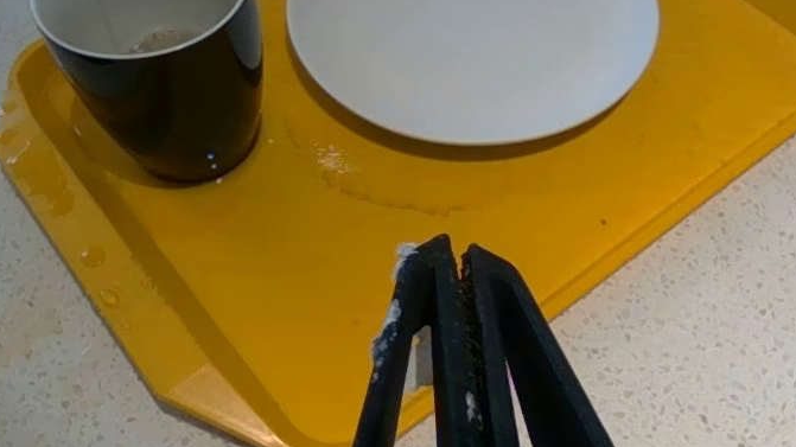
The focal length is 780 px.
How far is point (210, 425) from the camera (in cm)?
30.7
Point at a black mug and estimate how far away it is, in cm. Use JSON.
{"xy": [145, 8], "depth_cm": 36.3}
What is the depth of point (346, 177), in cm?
39.1
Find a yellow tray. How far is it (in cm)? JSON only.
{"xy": [229, 269], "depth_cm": 36.5}
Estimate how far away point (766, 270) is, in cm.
36.5
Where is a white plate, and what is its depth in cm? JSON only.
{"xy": [472, 8], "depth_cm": 43.6}
